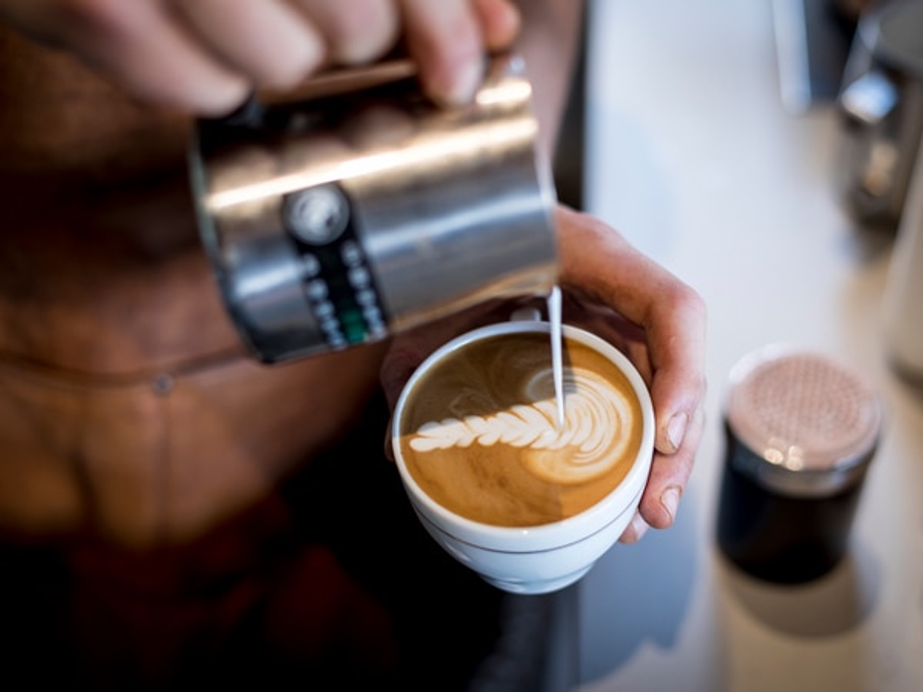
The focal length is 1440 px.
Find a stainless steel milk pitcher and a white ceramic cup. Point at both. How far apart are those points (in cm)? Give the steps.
Stainless steel milk pitcher: at (373, 206), depth ≈ 45.7 cm
White ceramic cup: at (546, 540), depth ≈ 51.1 cm
Gap in the image plane ≈ 12.7 cm
Depth gap = 51.1 − 45.7 = 5.4 cm
Distance = √(gap in the image plane² + depth gap²) = √(12.7² + 5.4²) = 13.8 cm
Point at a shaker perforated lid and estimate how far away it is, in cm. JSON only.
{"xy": [802, 420], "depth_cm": 58.9}
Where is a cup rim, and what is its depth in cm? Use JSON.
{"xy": [560, 526], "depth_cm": 51.0}
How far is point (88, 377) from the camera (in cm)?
69.2
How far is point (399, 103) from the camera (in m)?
0.471
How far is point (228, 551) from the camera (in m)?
0.765
